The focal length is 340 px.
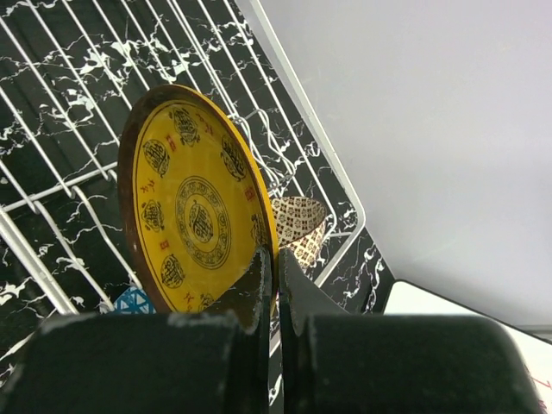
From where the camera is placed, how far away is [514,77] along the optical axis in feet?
1.309

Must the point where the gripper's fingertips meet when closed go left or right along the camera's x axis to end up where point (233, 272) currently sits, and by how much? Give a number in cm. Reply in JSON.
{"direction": "left", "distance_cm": 2.3}

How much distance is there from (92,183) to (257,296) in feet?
0.895

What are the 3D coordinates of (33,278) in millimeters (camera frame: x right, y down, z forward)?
(-189, 52, 256)

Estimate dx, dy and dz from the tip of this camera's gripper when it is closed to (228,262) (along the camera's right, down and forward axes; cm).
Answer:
(-2.6, 0.9, 3.6)

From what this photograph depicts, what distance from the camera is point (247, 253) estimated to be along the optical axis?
17.3 centimetres

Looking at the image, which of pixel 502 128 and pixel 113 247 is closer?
pixel 113 247

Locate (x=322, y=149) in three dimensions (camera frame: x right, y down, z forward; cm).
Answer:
(7.5, -10.7, 59.1)

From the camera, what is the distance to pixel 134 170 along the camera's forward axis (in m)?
0.213

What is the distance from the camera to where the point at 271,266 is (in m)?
0.124

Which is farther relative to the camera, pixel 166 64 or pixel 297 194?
pixel 297 194

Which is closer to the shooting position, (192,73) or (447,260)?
(192,73)

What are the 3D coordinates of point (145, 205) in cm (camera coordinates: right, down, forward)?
(-8.7, -0.3, 21.9)

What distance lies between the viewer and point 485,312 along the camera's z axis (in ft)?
2.012

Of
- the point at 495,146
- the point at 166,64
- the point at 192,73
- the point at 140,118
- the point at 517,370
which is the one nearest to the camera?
the point at 517,370

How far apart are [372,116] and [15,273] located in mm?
470

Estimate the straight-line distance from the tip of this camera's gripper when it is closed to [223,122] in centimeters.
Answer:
6.4

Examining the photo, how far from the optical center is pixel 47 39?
30.4 cm

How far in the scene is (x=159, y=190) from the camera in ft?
0.697

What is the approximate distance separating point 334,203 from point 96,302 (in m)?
0.399

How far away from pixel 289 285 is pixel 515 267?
0.580 m

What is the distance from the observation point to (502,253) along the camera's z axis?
1.742 ft

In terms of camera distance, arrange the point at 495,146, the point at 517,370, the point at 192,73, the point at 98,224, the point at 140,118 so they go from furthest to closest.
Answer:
the point at 495,146, the point at 192,73, the point at 98,224, the point at 140,118, the point at 517,370

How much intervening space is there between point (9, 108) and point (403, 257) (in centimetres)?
60.7

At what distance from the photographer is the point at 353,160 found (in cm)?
57.5

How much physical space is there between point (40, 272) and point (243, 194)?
0.199 m

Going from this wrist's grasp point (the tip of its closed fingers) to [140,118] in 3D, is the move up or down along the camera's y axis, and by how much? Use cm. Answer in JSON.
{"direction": "up", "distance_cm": 7.3}
